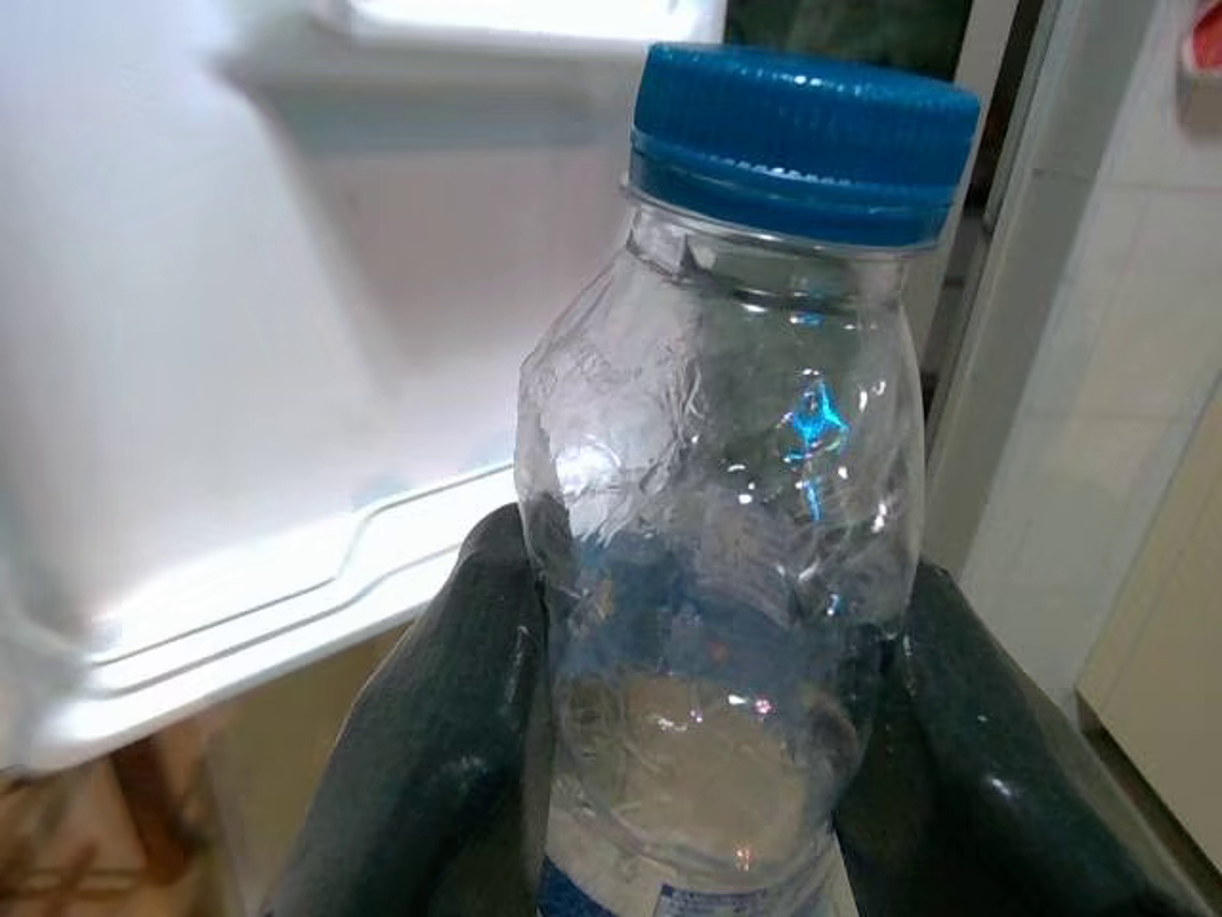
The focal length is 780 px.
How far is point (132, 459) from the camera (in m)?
0.280
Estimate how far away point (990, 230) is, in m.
0.897
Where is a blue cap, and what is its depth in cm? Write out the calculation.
Position in the image: (804, 121)
Edge pixels: (635, 115), (961, 176)
Apparent span = sqrt((961 - 635)**2 + (176 - 115)**2) = 332 px
Actual span ~ 2.7 cm
Distance = focal length * actual span / apparent span = 780 * 2.7 / 332 = 6.3 cm
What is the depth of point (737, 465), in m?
0.072
